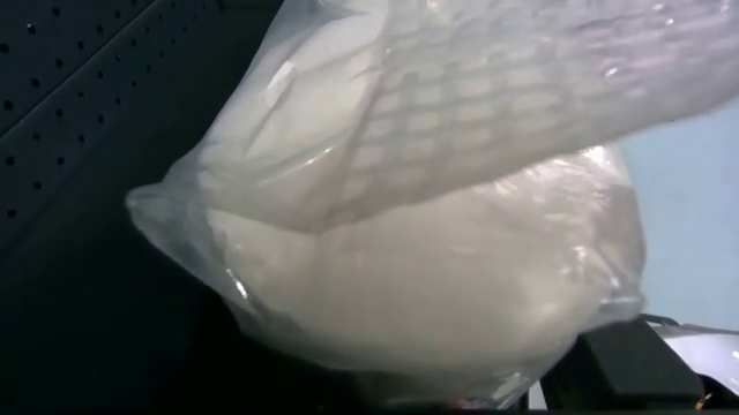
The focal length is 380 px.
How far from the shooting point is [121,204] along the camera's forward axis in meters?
0.279

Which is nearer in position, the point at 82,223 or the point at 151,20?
the point at 82,223

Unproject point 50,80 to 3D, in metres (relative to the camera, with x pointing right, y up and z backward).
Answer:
(-0.234, 0.098, -0.277)

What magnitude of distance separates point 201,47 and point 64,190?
193 millimetres

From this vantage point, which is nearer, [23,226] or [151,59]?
[23,226]

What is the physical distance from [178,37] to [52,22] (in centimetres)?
12.7

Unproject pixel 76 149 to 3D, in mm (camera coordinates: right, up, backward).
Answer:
(-231, 50, -297)

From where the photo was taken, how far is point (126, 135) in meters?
0.320

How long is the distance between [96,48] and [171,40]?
87 mm

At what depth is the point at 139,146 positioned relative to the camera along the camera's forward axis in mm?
311

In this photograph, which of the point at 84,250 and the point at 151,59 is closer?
the point at 84,250

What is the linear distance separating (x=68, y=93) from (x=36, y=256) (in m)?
0.126

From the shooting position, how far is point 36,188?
0.275 m

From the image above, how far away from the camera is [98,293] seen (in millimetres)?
242

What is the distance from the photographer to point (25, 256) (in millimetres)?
254

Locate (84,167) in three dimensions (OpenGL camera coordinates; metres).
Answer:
(-0.225, 0.036, -0.298)

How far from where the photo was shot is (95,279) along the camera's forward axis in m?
0.247

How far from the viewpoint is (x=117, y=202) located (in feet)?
0.918

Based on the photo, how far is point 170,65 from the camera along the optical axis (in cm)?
37.7

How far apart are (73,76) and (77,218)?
0.113 meters
